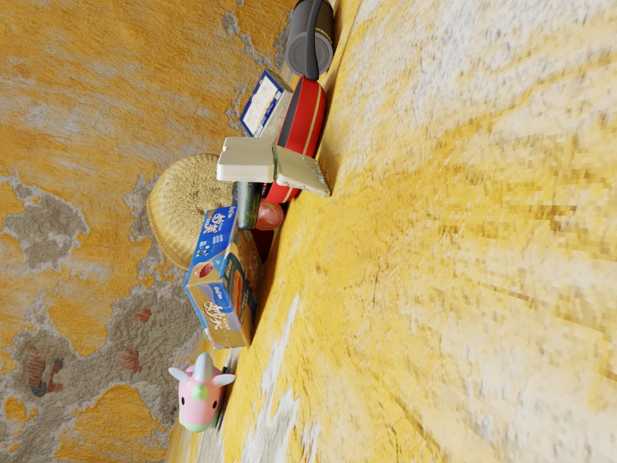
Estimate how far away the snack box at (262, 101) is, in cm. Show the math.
Edge pixels: (273, 72), (249, 136)
Physical span ≈ 15.8 cm
Span in the image = √((273 - 249)² + (136 - 72)²) = 68 px
Focal length ≈ 590 px
Depth = focal length · physical span / span in the image = 590 · 15.8 / 68 = 137.1 cm
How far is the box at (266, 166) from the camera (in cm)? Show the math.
Edge pixels: (216, 167), (327, 184)
Physical span ≈ 14.2 cm
Span in the image = √((327 - 216)² + (184 - 167)²) = 112 px
Depth = focal length · physical span / span in the image = 590 · 14.2 / 112 = 74.8 cm
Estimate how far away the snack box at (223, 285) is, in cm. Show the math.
Edge pixels: (233, 206), (215, 348)
Physical span ≈ 24.9 cm
Span in the image = √((233 - 215)² + (348 - 206)²) = 143 px
Depth = focal length · physical span / span in the image = 590 · 24.9 / 143 = 102.7 cm
